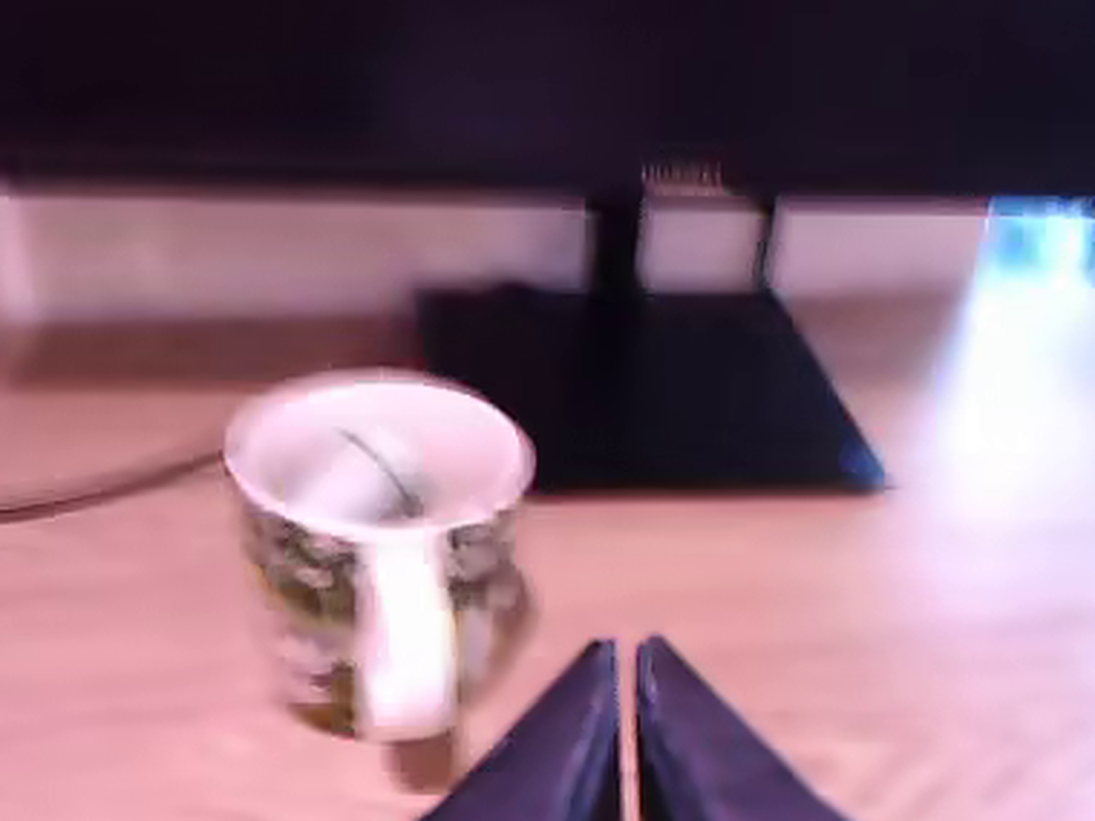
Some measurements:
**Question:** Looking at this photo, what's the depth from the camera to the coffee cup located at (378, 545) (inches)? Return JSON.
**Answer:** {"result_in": 13.3}

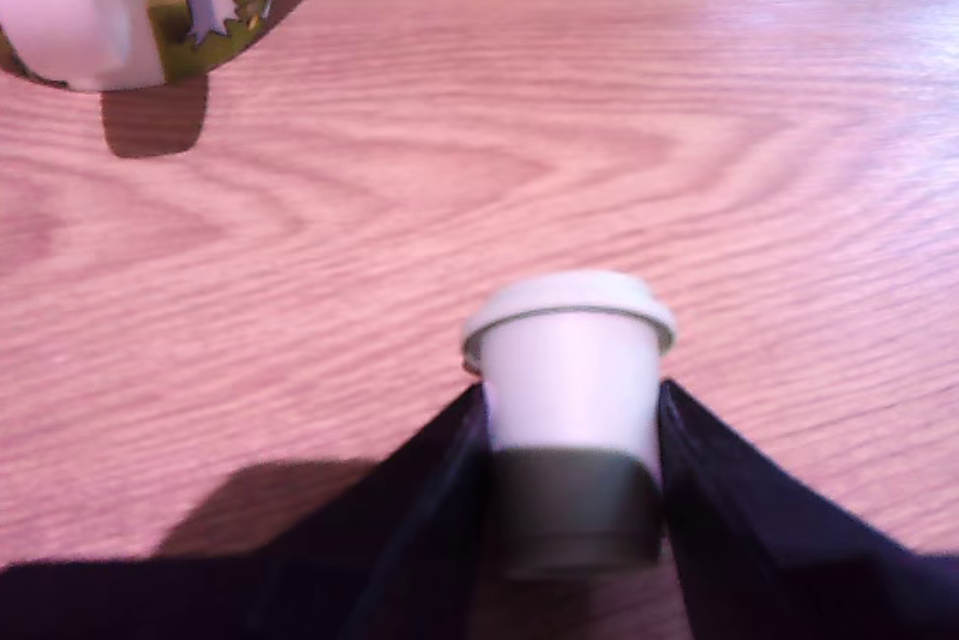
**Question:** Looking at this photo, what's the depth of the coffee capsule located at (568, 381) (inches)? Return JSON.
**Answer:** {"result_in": 4.5}

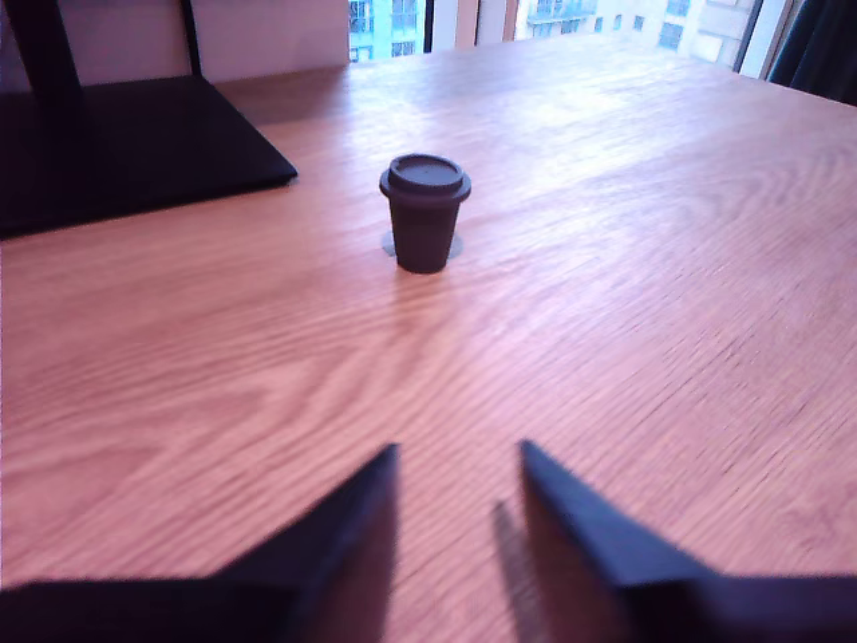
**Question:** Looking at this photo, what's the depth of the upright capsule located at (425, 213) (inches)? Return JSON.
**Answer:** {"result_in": 9.2}

